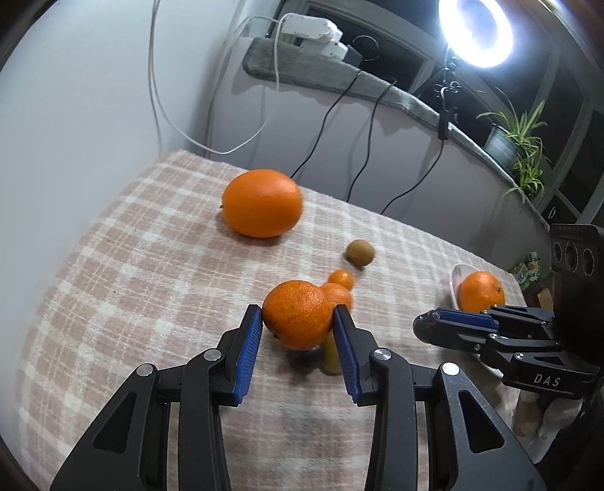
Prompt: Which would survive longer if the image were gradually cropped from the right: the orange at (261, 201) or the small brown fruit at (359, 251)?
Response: the orange

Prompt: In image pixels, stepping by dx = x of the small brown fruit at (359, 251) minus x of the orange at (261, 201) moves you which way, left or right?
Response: right

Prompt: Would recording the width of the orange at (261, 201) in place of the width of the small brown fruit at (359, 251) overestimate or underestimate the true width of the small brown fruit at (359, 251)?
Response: overestimate

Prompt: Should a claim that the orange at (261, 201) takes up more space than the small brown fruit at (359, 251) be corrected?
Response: no

